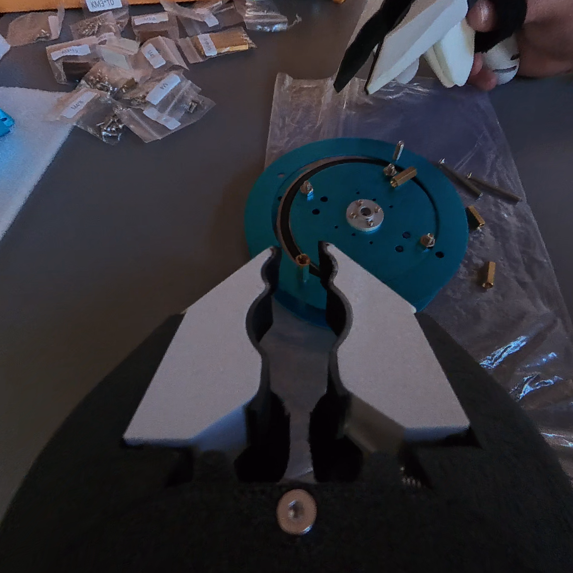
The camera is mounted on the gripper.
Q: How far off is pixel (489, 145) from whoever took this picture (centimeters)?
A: 23 cm.
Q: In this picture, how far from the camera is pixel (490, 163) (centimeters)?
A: 22 cm.
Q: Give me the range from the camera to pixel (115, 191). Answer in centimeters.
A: 22 cm.
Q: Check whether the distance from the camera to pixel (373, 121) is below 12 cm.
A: No.
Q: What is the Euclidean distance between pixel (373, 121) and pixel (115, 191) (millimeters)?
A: 189 mm.
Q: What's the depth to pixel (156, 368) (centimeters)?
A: 8 cm.
